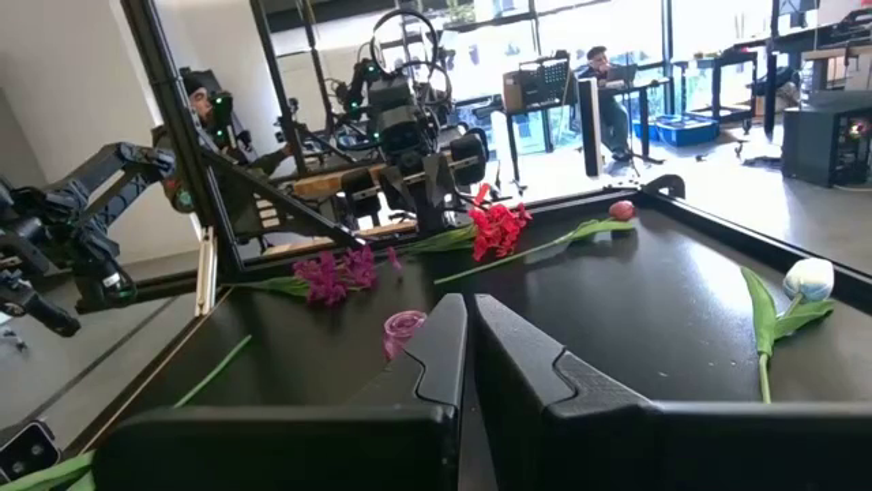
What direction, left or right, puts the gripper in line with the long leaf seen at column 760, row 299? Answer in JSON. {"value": "right"}
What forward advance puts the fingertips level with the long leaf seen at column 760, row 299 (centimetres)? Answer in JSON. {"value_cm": 25.4}
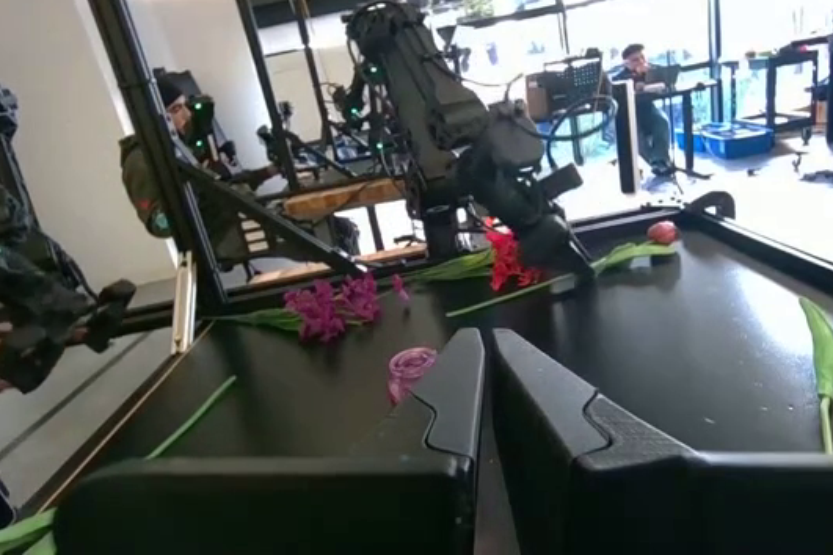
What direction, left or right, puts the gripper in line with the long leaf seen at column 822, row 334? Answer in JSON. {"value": "right"}
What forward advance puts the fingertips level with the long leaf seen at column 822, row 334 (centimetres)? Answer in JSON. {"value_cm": 25.4}
